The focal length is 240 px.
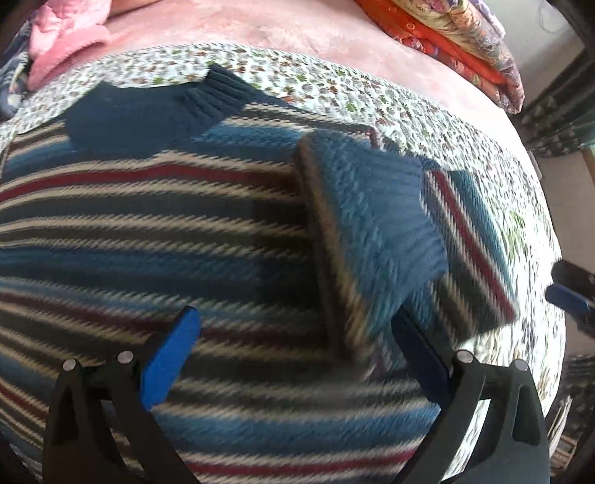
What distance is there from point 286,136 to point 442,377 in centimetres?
17.2

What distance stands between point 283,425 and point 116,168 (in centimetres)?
20.6

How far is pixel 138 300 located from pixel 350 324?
0.117m

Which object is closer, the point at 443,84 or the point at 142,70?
the point at 142,70

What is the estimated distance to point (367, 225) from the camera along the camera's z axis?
0.111 meters

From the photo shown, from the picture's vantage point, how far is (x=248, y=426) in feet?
0.351

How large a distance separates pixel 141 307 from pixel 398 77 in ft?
1.337

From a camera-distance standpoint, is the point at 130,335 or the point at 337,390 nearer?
the point at 130,335

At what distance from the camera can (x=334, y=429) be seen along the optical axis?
0.117m

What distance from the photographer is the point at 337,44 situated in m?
0.260

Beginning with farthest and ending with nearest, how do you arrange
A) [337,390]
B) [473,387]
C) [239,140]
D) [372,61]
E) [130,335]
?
1. [372,61]
2. [239,140]
3. [337,390]
4. [130,335]
5. [473,387]

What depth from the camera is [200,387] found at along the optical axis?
107 mm

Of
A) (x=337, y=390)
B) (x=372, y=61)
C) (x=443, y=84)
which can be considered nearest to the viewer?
(x=337, y=390)

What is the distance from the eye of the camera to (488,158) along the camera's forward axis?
0.264m

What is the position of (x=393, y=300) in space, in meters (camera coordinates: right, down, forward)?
(0.044, 0.027, 0.098)

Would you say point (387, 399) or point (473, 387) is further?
point (387, 399)

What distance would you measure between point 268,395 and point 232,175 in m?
0.139

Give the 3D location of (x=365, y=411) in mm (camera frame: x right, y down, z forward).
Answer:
(46, 114, 123)

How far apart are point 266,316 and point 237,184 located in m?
0.084

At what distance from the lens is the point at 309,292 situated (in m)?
0.138

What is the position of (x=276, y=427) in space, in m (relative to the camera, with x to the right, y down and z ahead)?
(-0.013, 0.113, 0.110)

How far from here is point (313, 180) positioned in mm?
121

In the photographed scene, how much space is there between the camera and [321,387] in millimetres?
124
